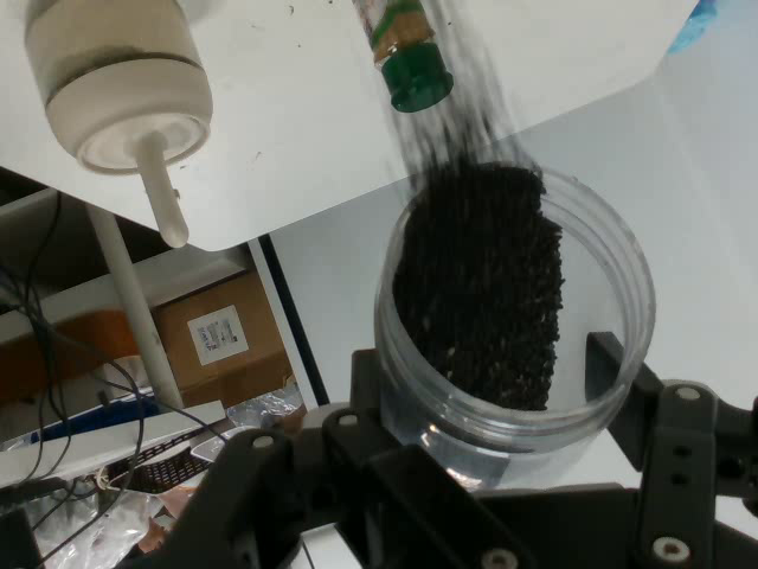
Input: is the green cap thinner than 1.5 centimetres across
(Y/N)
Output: N
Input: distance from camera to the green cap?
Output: around 38.0 centimetres
